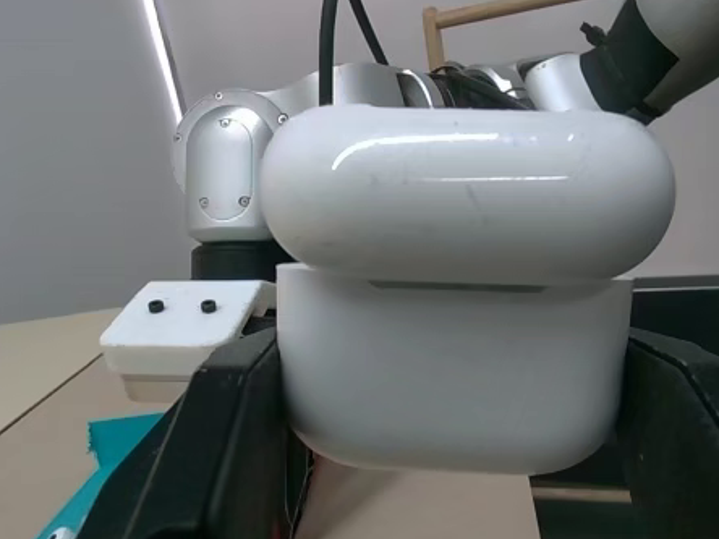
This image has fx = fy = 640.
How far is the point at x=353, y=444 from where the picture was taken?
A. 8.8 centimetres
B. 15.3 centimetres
A
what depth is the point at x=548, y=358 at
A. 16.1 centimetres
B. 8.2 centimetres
B
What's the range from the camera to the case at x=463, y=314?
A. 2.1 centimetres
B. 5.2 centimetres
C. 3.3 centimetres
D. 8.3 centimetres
D
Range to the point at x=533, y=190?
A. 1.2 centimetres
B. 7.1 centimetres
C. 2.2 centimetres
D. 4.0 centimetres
B
